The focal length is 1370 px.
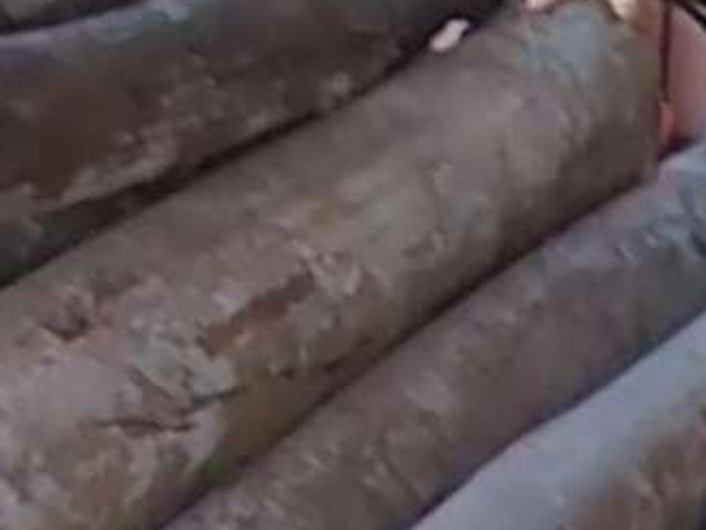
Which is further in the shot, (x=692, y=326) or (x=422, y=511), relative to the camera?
(x=692, y=326)

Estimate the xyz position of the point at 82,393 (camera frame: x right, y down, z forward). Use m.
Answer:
(-0.212, 0.101, 1.065)

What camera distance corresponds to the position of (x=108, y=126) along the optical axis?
45.03 inches

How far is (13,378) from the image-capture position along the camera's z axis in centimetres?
104.7

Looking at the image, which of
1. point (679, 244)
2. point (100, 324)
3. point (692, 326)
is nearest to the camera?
point (100, 324)

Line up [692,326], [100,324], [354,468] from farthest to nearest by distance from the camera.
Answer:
1. [692,326]
2. [354,468]
3. [100,324]

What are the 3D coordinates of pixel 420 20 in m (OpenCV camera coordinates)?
(0.072, -0.262, 1.497)

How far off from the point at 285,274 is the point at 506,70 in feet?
1.483

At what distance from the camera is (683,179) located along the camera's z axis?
68.06 inches

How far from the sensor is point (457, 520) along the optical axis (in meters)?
1.155

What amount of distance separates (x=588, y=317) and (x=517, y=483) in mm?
336

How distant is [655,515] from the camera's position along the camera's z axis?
1243 mm

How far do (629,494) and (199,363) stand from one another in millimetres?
403

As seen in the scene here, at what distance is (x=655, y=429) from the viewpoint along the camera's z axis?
4.178 feet

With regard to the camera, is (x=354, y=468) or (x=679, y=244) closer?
(x=354, y=468)

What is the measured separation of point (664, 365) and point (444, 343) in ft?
0.718

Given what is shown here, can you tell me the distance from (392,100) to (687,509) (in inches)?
20.41

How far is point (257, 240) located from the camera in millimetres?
1225

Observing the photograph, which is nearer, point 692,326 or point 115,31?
point 115,31

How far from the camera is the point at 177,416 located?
1093mm

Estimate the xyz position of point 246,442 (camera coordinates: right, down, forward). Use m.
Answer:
(-0.094, 0.156, 1.196)

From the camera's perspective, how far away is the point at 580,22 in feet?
5.511

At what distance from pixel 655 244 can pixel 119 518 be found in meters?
0.781
